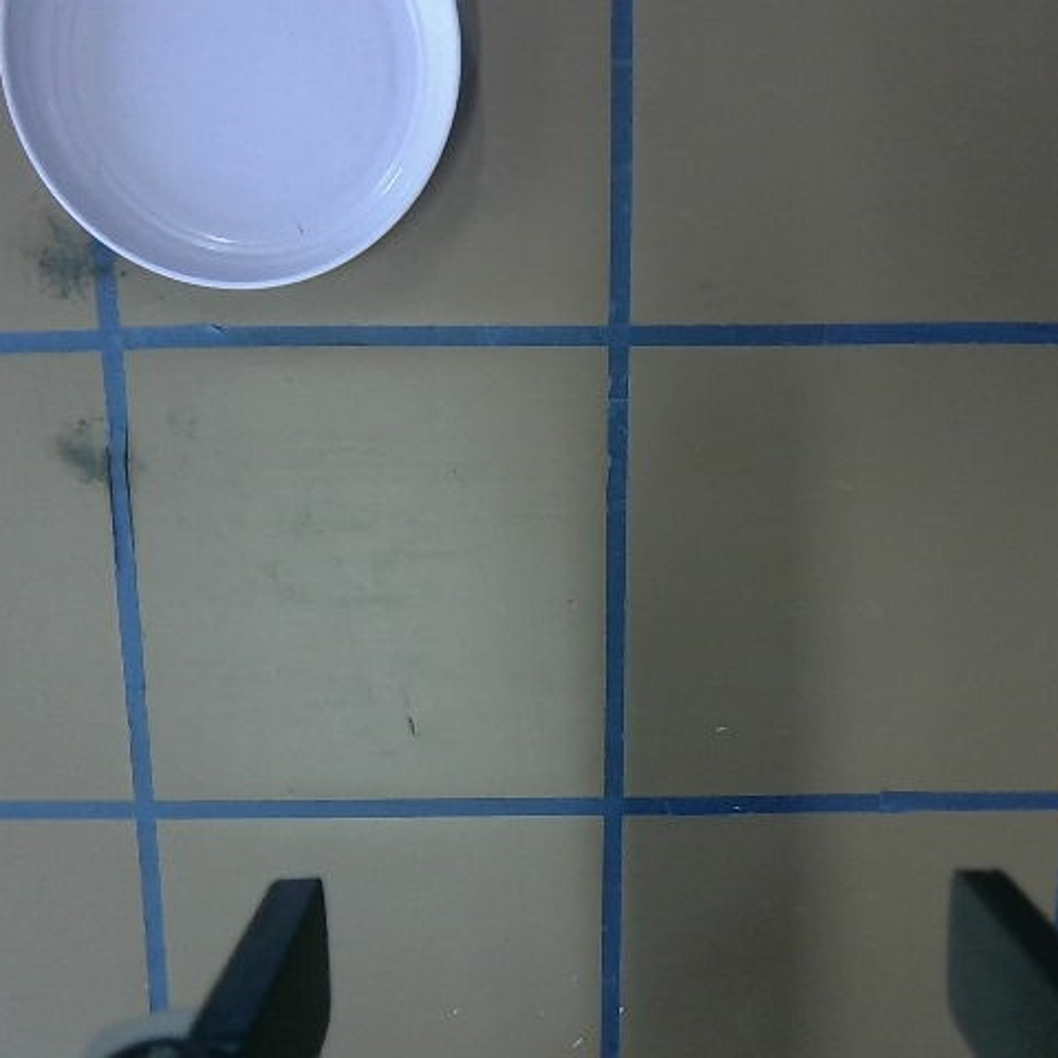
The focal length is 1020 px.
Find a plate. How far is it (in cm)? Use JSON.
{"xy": [239, 142], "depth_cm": 46.5}
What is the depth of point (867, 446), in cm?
49.8
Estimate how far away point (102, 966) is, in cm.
54.3
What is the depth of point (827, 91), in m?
0.468
